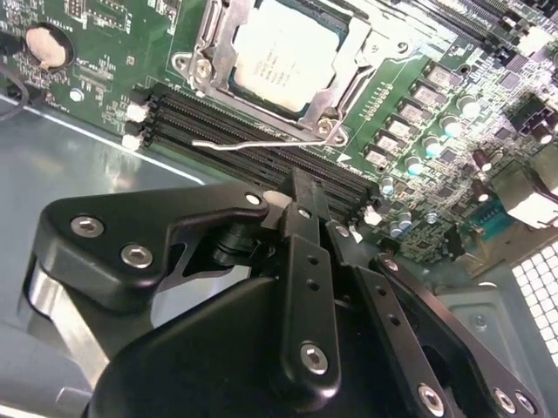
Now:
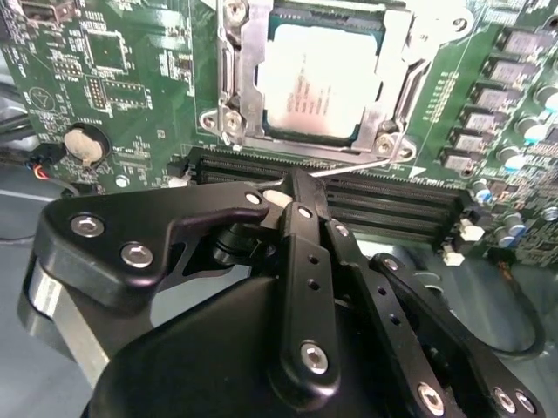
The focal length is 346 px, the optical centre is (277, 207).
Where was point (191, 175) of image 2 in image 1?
[150, 107]
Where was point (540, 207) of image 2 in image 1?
[425, 211]
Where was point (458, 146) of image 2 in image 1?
[379, 144]
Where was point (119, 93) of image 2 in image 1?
[99, 8]
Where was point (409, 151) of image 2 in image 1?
[342, 138]
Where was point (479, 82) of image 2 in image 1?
[406, 98]
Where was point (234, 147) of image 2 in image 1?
[198, 93]
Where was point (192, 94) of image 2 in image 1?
[171, 32]
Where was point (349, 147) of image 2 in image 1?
[295, 121]
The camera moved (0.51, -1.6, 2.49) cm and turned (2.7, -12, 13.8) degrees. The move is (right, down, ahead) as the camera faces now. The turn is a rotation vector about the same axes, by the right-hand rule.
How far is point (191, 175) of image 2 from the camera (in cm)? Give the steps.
Match in image 1: (150, 107)
Lens distortion: small
Without the rotation = (150, 107) rotated by (-2.7, 12, -13.8) degrees = (211, 152)
Disparity in y = 152 − 175 = -23 px
Pixels from centre = 152 − 207 = -55 px
Depth = (focal length × move down − pixels from centre × move ahead) ÷ disparity = (346 × (-1.6) − (-55) × 2.49) ÷ (-23) = (-553.6 − (-136.95)) ÷ (-23) = -416.65 ÷ (-23) = 18.1 cm
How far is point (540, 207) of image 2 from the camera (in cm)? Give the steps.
Match in image 1: (425, 211)
Lens distortion: small
Without the rotation = (425, 211) rotated by (-2.7, 12, -13.8) degrees = (518, 179)
Disparity in y = 179 − 207 = -28 px
Pixels from centre = 179 − 207 = -28 px
Depth = (focal length × move down − pixels from centre × move ahead) ÷ disparity = (346 × (-1.6) − (-28) × 2.49) ÷ (-28) = (-553.6 − (-69.72)) ÷ (-28) = -483.88 ÷ (-28) = 17.3 cm
